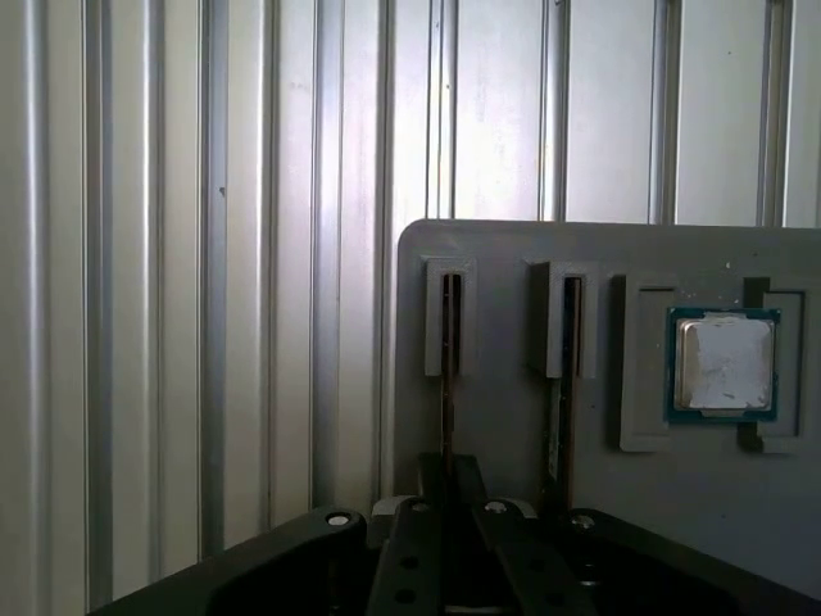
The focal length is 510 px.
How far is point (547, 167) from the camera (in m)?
0.18
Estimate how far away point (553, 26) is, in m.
0.17
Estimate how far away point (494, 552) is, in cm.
9.1
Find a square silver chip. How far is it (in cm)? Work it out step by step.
Location: (725, 349)
Opposite edges: (722, 415), (726, 314)
Apparent span = sqrt((726 - 722)^2 + (415 - 314)^2) = 101 px
Real span ≈ 3.3 cm
Depth = focal length * real span / apparent span = 510 * 3.3 / 101 = 16.7 cm
